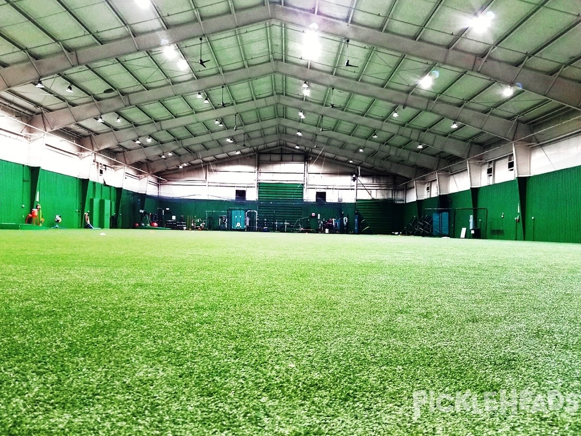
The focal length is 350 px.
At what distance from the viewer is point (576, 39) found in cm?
1030

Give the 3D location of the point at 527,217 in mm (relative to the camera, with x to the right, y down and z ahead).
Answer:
(11190, -13, 16850)

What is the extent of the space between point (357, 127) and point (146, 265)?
21067 millimetres

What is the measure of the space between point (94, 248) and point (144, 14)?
9.60 m

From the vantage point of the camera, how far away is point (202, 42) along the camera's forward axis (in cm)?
1346

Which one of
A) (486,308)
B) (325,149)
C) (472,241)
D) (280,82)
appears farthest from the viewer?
(325,149)

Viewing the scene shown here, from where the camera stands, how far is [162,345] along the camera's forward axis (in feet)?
3.49

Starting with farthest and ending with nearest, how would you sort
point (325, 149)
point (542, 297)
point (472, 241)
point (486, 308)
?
point (325, 149) → point (472, 241) → point (542, 297) → point (486, 308)

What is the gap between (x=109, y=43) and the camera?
12178 mm

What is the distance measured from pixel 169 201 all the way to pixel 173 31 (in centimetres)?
2106

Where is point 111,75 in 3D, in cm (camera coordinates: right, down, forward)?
(-754, -601, 1454)

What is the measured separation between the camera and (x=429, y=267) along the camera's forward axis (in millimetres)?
3483

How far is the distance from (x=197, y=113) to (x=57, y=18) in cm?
1012

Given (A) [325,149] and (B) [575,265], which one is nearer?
(B) [575,265]

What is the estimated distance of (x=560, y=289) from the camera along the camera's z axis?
7.82ft

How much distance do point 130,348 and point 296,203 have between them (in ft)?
99.1

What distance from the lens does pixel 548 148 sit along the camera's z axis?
15.8 m

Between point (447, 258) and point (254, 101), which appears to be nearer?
point (447, 258)

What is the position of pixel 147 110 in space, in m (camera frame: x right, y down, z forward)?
(-7.87, -5.90, 18.96)

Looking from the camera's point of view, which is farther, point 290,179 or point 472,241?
point 290,179

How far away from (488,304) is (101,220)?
24998mm

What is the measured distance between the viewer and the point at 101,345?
1049 millimetres

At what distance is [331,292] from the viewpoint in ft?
6.66
